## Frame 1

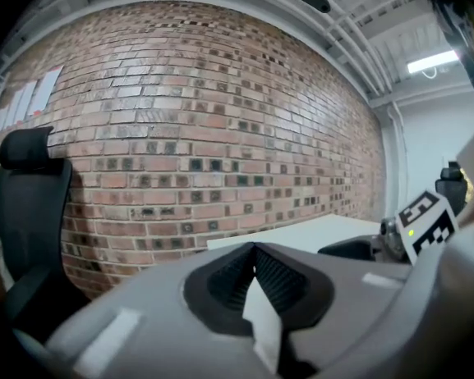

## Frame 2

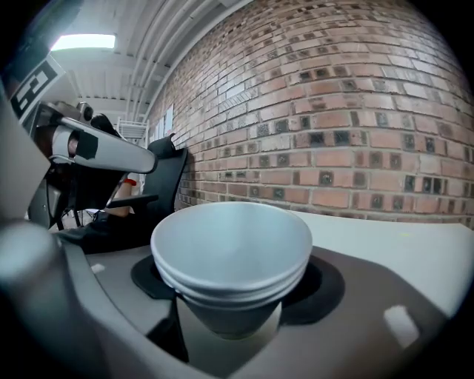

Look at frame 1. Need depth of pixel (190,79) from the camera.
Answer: 15.3 inches
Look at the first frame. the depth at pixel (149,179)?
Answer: 15.2 inches
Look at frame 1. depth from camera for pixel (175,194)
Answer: 16.4 inches
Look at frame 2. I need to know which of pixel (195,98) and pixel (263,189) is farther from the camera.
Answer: pixel (195,98)
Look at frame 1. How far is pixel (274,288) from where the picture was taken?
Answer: 3.0 inches
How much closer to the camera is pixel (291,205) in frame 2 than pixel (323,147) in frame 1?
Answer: 12.1 inches
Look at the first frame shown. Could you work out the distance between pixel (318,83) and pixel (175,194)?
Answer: 46.6 inches
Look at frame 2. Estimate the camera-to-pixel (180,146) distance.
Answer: 31.7 inches
